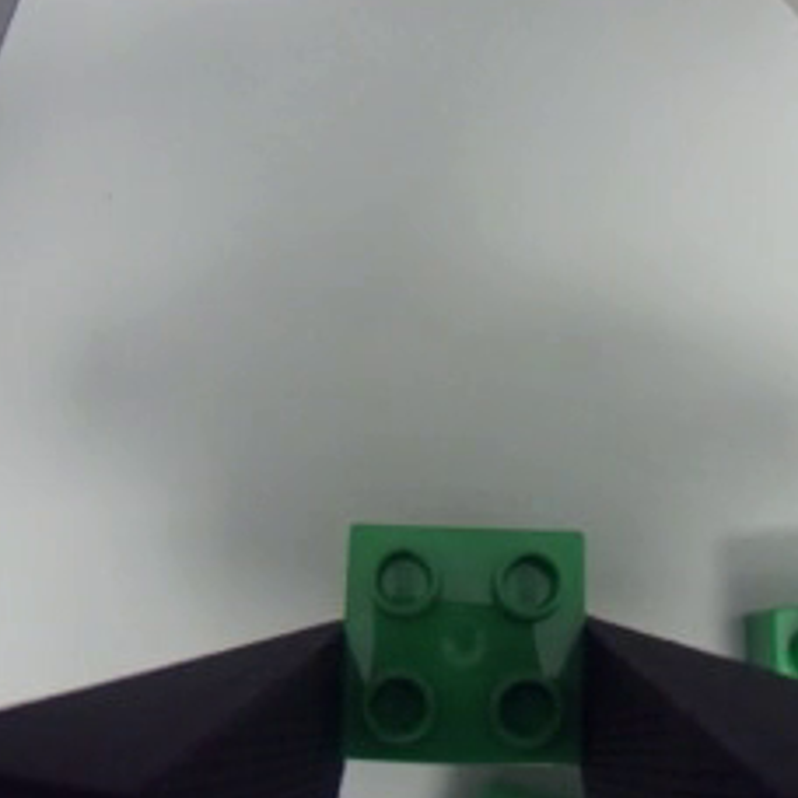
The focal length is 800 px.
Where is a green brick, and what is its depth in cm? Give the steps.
Position in the image: (463, 631)
Edge pixels: (459, 764), (467, 527)
Apparent size = sqrt((467 - 459)**2 + (764 - 527)**2) = 237 px
Real size ~ 3.3 cm
Distance = focal length * real size / apparent size = 800 * 3.3 / 237 = 11.1 cm
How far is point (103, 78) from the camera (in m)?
0.18
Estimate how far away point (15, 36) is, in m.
0.19
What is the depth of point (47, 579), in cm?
14.8
